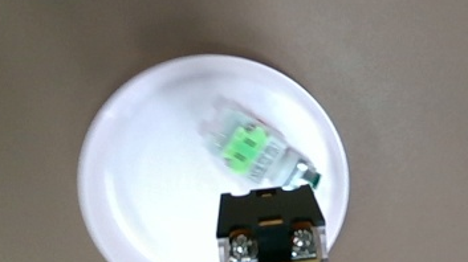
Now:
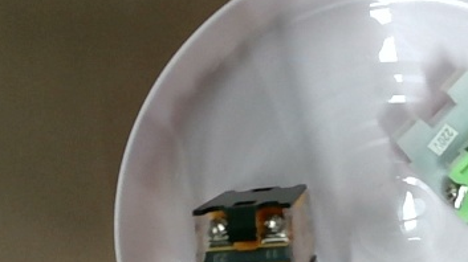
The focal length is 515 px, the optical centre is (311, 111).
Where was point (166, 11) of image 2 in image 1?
[88, 100]
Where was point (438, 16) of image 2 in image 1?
[213, 82]
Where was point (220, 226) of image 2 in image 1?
moved
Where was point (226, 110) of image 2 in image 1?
[124, 141]
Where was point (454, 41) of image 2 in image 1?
[224, 92]
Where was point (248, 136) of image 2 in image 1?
[138, 152]
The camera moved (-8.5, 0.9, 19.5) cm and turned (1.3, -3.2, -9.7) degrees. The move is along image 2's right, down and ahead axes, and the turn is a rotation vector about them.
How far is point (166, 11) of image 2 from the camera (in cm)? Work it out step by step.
Same point in image 1: (88, 100)
Lens distortion: small
Corrected for the turn = (88, 100) rotated by (-1.3, 3.2, 9.7) degrees = (125, 78)
Disparity in y = 78 - 11 = 67 px
Pixels from centre = 78 - 111 = -33 px
Depth = (focal length * move down - pixels from centre * move ahead) / disparity = (515 * 0.9 - (-33) * 19.5) / 67 = (463.5 - (-643.5)) / 67 = 1107 / 67 = 16.5 cm
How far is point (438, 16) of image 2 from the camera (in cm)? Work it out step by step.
Same point in image 1: (213, 82)
Lens distortion: small
Corrected for the turn = (213, 82) rotated by (-1.3, 3.2, 9.7) degrees = (248, 80)
Disparity in x = 248 - 438 = -190 px
Pixels from centre = 248 - 311 = -63 px
Depth = (focal length * move right - pixels from centre * move ahead) / disparity = (515 * (-8.5) - (-63) * 19.5) / (-190) = (-4377.5 - (-1228.5)) / (-190) = -3149 / (-190) = 16.6 cm
